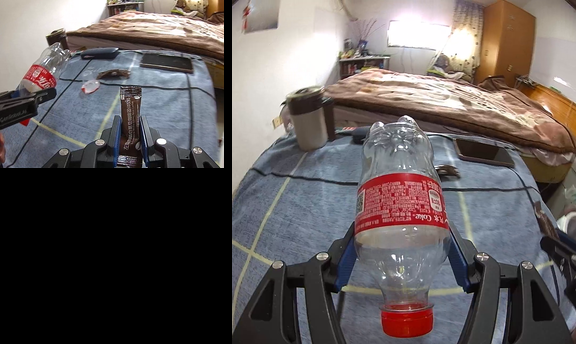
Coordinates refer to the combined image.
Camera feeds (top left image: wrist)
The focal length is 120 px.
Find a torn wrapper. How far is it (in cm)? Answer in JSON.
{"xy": [115, 74], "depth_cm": 30.2}
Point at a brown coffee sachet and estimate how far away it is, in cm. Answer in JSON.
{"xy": [130, 116], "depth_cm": 10.8}
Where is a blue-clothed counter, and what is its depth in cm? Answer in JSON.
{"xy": [170, 97], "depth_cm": 23.5}
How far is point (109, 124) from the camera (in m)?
0.208
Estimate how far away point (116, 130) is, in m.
0.092
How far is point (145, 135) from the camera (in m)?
0.085
